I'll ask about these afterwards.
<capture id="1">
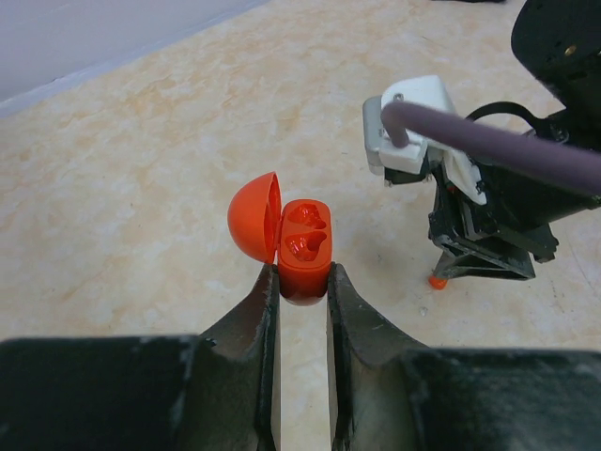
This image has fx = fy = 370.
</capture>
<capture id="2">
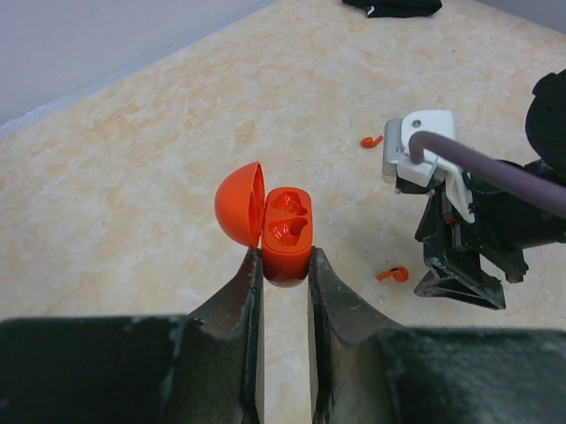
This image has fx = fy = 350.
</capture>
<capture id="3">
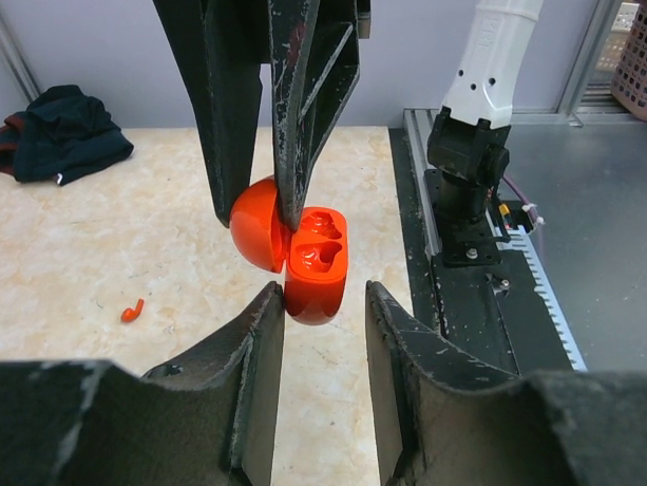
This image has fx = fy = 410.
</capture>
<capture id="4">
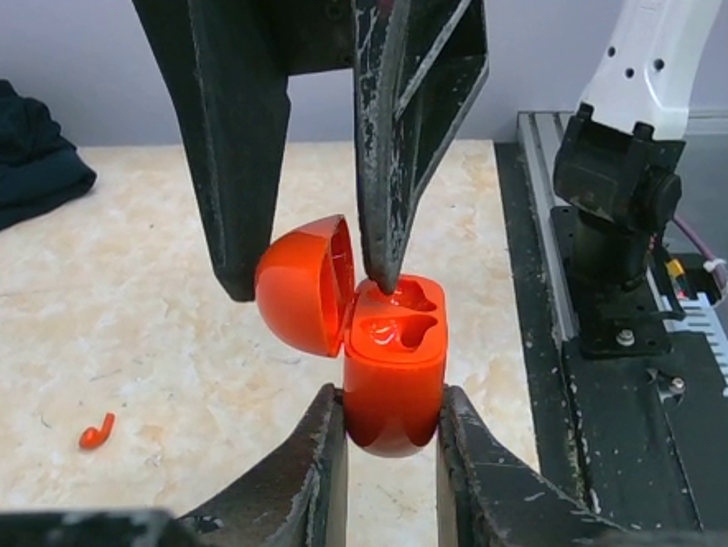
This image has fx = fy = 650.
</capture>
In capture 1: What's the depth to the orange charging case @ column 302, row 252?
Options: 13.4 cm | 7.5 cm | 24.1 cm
13.4 cm
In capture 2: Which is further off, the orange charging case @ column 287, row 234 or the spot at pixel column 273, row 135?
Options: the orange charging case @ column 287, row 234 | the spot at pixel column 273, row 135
the spot at pixel column 273, row 135
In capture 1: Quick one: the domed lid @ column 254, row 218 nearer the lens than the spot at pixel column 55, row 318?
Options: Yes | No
Yes
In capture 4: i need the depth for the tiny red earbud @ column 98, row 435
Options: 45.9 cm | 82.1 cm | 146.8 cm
45.9 cm
